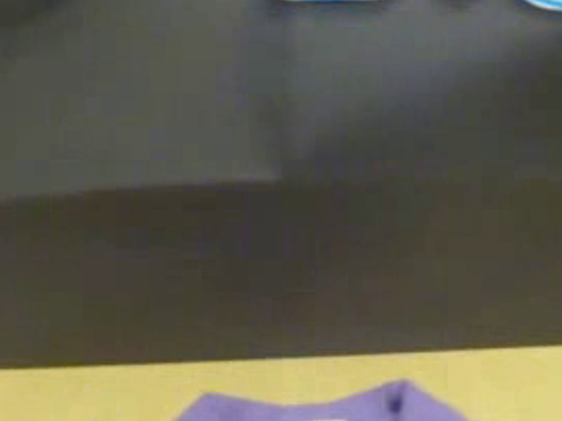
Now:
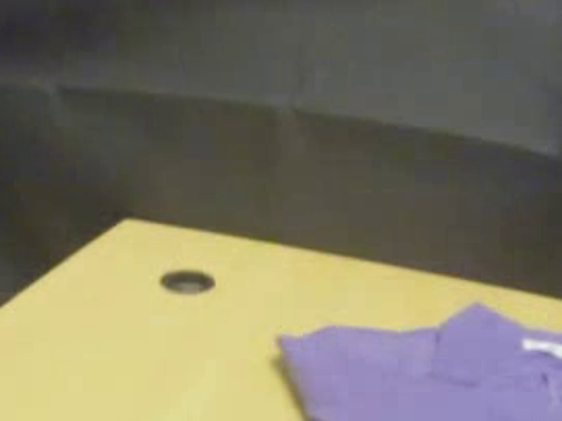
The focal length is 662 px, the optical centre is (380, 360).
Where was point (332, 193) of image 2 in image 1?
[27, 290]
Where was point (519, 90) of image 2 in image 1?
[205, 109]
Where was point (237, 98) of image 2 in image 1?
out of view
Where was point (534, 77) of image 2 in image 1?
[219, 89]
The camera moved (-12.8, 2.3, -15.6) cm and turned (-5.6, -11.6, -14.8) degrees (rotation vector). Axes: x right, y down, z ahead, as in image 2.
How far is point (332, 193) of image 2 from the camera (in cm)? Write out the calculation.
In image 1: (27, 290)
Lens distortion: too large to triangulate
Estimated depth ≈ 78.2 cm
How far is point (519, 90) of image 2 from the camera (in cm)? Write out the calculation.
In image 1: (205, 109)
Lens distortion: too large to triangulate
Estimated depth ≈ 67.9 cm
